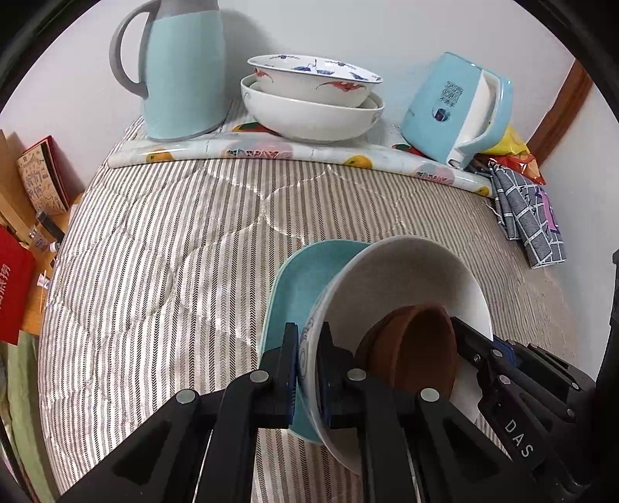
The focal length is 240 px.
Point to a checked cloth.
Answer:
[530, 217]

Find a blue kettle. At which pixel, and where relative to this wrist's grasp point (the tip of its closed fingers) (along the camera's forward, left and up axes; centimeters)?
(457,108), offset (11.0, -22.7, 27.5)

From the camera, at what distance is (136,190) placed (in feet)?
0.698

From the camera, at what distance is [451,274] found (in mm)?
123

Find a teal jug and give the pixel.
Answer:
(182,74)

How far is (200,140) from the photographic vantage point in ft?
0.765

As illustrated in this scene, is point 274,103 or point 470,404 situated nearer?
point 470,404

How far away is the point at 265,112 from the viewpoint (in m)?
0.219

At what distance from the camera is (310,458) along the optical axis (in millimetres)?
133

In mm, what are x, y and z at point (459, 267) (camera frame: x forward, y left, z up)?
(118, -89, 1)

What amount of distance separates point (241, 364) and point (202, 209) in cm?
15.0

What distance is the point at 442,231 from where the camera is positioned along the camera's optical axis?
10.22 inches

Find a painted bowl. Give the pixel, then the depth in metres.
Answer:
[313,77], 0.185 metres

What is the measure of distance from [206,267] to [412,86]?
18.63 inches

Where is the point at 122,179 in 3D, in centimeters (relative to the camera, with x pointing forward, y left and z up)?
(21.6, 23.0, 11.2)

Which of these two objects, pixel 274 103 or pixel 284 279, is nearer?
pixel 284 279

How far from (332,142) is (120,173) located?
0.281 m

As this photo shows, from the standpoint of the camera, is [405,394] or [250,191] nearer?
[405,394]

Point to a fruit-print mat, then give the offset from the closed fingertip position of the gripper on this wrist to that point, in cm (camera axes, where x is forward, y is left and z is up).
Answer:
(271,151), offset (11.6, 3.9, 16.9)

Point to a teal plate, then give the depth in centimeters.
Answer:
(306, 279), 17.0 centimeters

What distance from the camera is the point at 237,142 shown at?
0.782ft

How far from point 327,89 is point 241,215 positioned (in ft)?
0.539

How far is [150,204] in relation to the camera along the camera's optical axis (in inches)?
8.14
